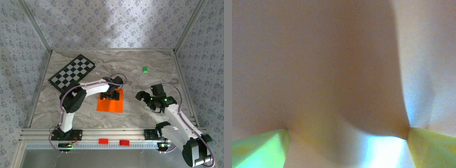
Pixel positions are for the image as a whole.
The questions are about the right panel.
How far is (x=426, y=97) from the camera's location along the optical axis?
0.266ft

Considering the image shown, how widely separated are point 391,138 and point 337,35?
0.075 meters

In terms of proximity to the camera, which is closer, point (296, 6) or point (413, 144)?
point (296, 6)

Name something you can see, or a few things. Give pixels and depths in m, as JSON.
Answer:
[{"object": "blurred paper", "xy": [337, 70], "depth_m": 0.075}]

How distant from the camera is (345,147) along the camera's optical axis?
96 millimetres

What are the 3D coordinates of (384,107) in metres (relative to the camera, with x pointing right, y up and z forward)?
(0.024, -0.014, 0.084)

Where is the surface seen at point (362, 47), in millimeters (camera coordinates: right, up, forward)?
(8, 19, 71)

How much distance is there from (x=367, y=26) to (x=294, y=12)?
35 millimetres

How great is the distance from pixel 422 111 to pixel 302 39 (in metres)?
0.082

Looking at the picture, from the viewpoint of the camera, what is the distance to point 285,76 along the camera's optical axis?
7.7cm

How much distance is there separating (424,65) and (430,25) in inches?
0.79

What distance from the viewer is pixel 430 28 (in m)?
0.067

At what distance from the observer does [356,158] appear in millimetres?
100

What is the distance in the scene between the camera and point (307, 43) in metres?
0.070

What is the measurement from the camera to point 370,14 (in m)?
0.065

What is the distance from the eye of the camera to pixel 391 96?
3.19 inches
